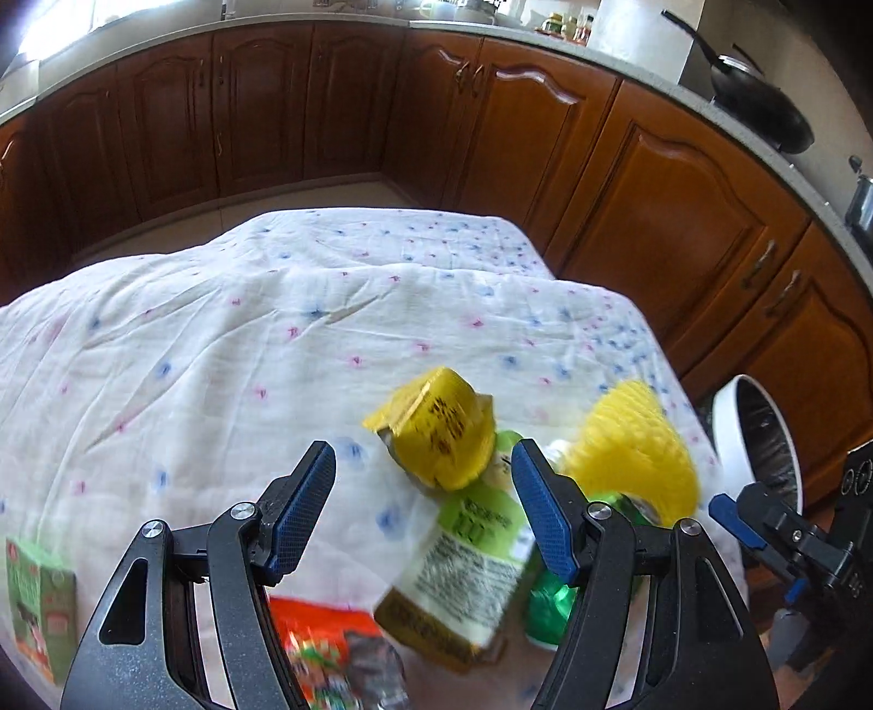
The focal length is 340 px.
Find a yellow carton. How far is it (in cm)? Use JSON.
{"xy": [436, 426], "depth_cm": 13.4}
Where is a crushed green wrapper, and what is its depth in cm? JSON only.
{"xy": [551, 607], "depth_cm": 10.2}
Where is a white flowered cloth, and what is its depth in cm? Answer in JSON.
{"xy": [217, 339], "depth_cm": 18.5}
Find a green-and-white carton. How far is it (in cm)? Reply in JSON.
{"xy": [464, 568], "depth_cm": 12.0}
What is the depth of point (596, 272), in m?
0.66
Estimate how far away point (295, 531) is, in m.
0.08
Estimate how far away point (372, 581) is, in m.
0.13
